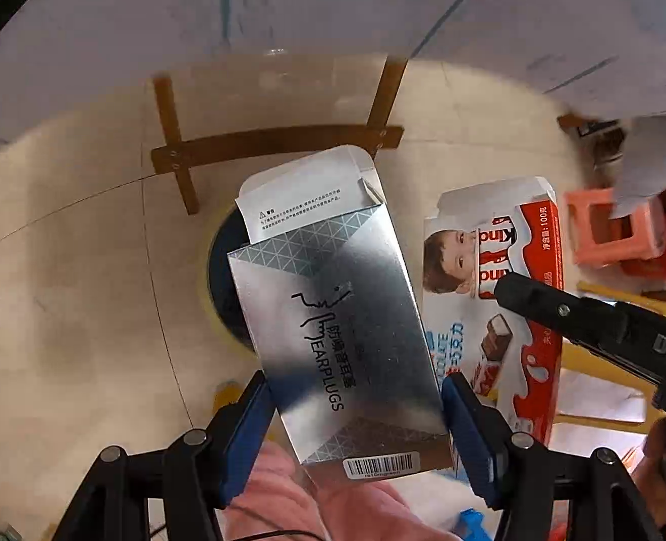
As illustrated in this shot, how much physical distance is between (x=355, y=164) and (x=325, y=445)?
0.098 metres

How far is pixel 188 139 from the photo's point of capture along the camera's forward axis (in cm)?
55.7

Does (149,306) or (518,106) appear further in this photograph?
(518,106)

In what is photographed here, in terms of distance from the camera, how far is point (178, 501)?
46mm

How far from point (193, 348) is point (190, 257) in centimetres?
17.2

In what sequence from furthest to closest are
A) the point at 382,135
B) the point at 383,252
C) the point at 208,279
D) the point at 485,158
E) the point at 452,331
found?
the point at 485,158 > the point at 382,135 > the point at 208,279 > the point at 452,331 > the point at 383,252

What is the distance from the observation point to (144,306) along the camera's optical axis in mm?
521

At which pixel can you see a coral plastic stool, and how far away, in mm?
(618, 229), 721 mm

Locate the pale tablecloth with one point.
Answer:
(305, 2)

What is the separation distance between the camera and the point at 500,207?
0.156m

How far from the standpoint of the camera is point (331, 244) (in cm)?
9.5

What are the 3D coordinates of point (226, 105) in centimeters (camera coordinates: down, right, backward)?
(-36.1, -23.3, -57.9)

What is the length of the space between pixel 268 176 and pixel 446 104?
2.584 feet

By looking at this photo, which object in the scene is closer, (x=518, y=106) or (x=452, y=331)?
(x=452, y=331)

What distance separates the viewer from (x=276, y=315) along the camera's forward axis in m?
0.098

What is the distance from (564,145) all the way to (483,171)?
19.70 inches

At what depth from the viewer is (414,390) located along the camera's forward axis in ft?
0.297

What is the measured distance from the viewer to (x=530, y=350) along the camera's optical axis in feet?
0.422

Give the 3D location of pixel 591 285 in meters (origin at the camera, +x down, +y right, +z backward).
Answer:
(0.028, 0.844, -0.760)
